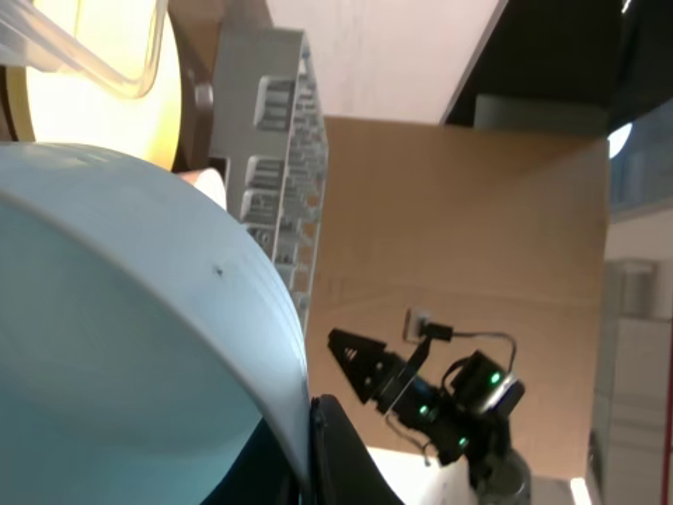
How far is the point at <554, 181> from me, looking through this camera? I need it in mm. -> 1220
I want to know how far the point at <569, 462> is from the camera. I need it in mm. -> 1126
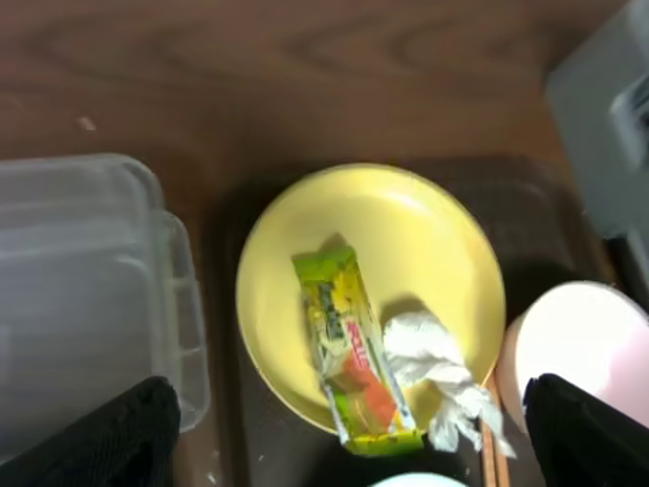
How far is the point at <207, 41> from me, looking through this camera? I need it in mm. -> 351
I want to know how far the point at <565, 114> is from the camera. I need it in mm. -> 377
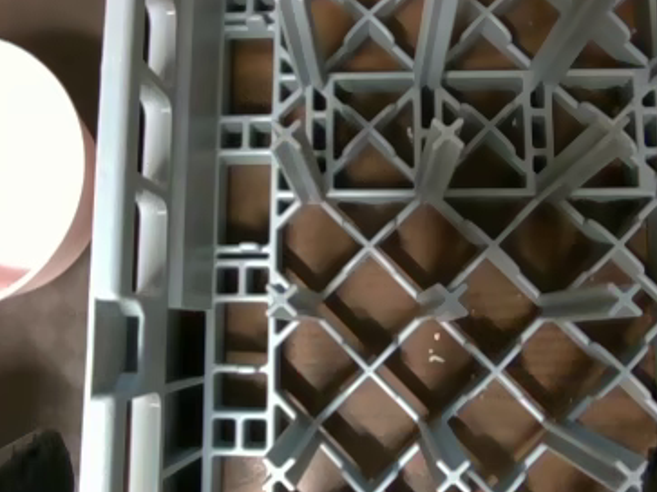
How far is the point at <491, 398> from me, looking through this camera? I need it in mm. -> 266
I want to know how far the point at <596, 310> is from the camera. I need it in mm. -> 191
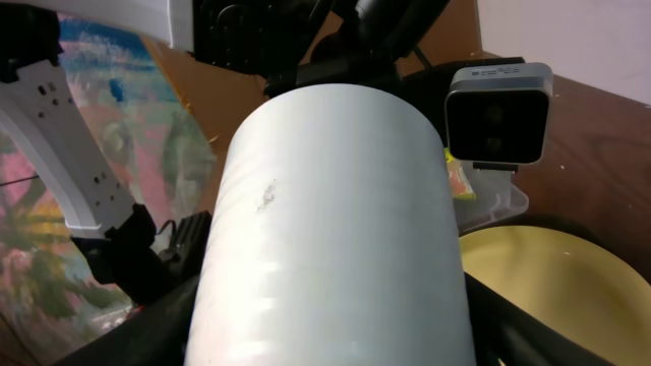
How far is the point at <363, 156> from me, looking through this camera? I need it in mm. -> 76
I want to know how far the point at <144, 89> is from the camera. I need it in mm. -> 933
